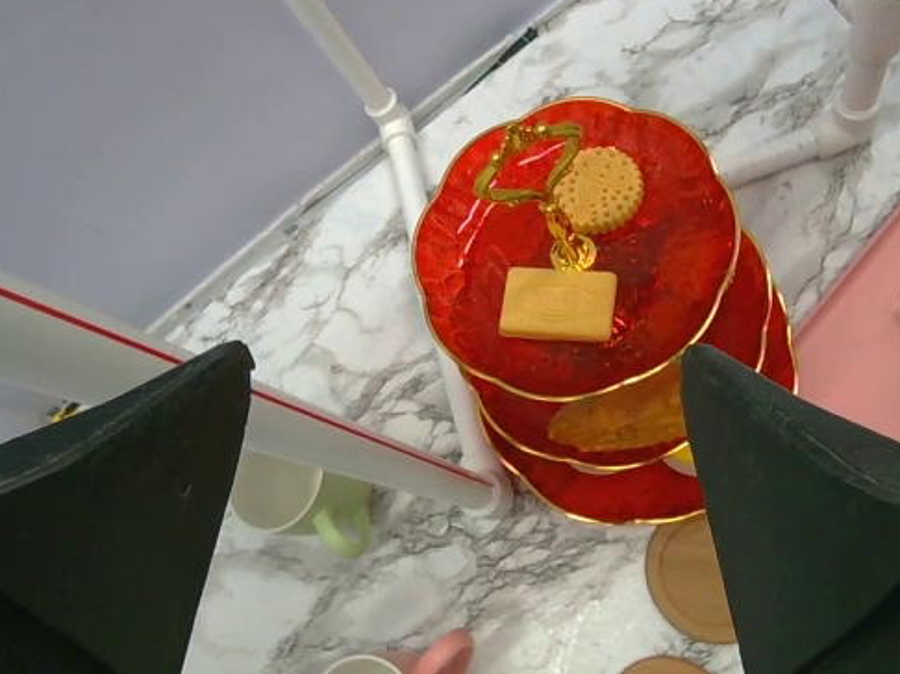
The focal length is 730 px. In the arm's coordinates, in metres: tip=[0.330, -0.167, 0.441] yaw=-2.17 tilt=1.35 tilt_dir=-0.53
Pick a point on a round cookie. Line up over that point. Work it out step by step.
Round cookie: at (599, 193)
Where the gripper would land: (664, 548)
Error right in the image ≈ 0.005 m (measured in the arm's xy plane; from this camera angle, the point appears left of the landing spot)
Error up in the image ≈ 0.150 m
Image right, in the arm's axes = (cos(yaw), sin(yaw)) = (cos(-2.17), sin(-2.17)) = (-0.564, -0.826)
Image up, in the arm's axes = (-sin(yaw), cos(yaw)) = (0.826, -0.564)
Move = error right × image right + error up × image up = 0.005 × (-0.564, -0.826) + 0.150 × (0.826, -0.564) = (0.121, -0.089) m
Target = tip + move = (0.330, -0.167) + (0.121, -0.089) = (0.451, -0.256) m
Distance to move = √(0.121² + (-0.089)²) = 0.150 m
Lined up before the move (within 0.02 m)? 0.150 ≥ 0.02, so no
